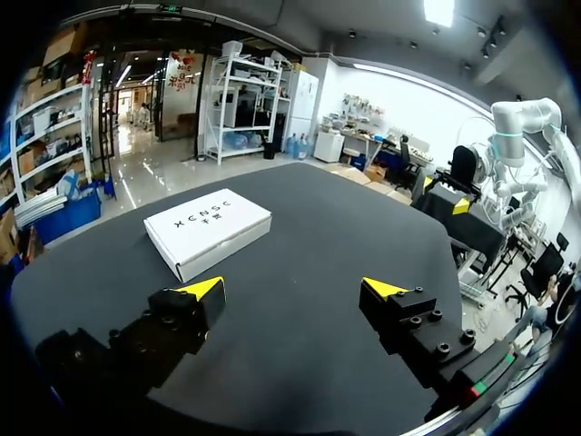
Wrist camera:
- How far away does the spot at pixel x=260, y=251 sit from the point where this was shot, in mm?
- The spot at pixel x=260, y=251 sits about 318 mm away.
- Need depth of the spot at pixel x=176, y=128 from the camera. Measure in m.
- It's roughly 3.354 m from the lens.
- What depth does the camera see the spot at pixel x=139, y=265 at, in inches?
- About 8.9 in from the camera.
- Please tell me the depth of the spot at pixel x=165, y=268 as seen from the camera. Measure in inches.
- Roughly 9.4 in.
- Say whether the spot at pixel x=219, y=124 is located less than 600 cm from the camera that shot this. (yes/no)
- Yes.
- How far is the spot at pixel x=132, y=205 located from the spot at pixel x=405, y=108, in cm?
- The distance is about 554.9 cm.
